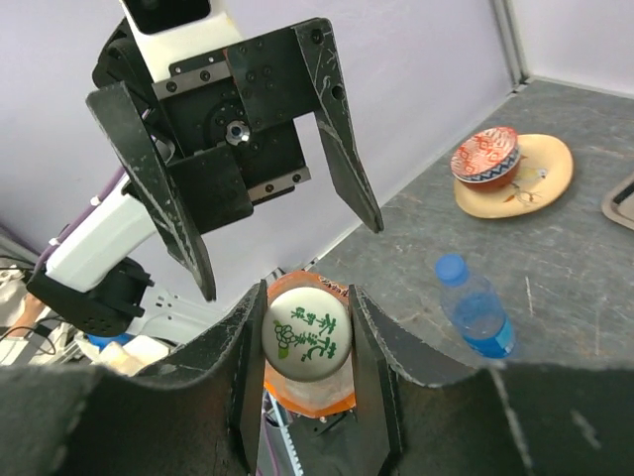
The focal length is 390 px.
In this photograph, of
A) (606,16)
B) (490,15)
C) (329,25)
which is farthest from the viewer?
(490,15)

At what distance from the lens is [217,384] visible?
33mm

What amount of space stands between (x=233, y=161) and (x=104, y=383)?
218 mm

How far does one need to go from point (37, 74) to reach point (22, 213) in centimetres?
24.1

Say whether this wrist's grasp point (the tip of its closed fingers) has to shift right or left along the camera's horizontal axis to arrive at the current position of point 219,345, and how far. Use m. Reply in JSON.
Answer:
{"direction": "left", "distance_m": 0.020}

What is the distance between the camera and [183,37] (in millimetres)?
219

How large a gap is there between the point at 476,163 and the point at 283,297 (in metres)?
0.69

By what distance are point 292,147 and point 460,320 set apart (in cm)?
30.7

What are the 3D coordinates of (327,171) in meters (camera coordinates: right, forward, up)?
(0.027, 0.852, 0.149)

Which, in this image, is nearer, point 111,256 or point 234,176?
point 234,176

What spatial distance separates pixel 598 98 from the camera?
0.71 meters

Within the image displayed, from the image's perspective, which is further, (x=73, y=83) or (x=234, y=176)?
(x=73, y=83)

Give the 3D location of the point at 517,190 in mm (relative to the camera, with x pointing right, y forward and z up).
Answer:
(357, 678, 84)

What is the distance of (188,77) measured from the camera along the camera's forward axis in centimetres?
22.1

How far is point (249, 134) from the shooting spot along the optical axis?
24.8 centimetres

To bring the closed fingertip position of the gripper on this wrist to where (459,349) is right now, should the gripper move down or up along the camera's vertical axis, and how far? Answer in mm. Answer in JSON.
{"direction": "down", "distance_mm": 145}

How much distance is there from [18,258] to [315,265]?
56.1 cm

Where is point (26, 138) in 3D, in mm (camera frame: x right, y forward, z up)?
(-466, 617, 162)

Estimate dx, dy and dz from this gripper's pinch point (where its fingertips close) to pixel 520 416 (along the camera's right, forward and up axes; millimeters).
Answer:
(20, -116, 5)

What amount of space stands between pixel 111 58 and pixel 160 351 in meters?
0.80

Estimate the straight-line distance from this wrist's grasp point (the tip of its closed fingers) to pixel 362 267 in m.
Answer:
0.65

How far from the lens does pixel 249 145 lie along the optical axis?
0.822 ft

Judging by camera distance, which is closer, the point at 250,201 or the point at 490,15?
the point at 250,201

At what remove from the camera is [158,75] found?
223 millimetres

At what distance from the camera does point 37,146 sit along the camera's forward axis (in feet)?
2.06

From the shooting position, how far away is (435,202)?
785 millimetres

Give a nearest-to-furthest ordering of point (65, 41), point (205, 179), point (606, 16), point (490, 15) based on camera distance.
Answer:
point (205, 179) → point (65, 41) → point (606, 16) → point (490, 15)
